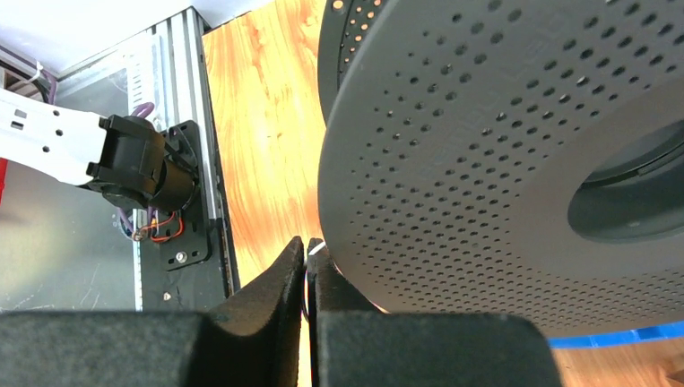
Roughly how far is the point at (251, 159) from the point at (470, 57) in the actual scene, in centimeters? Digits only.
43.6

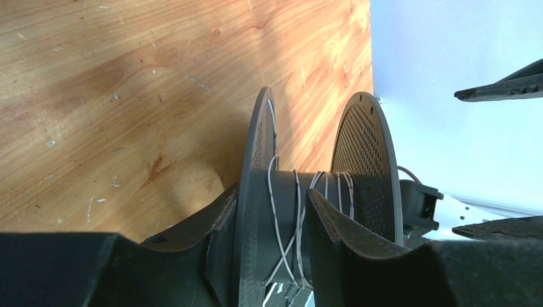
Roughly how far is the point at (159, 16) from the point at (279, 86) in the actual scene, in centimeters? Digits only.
14.7

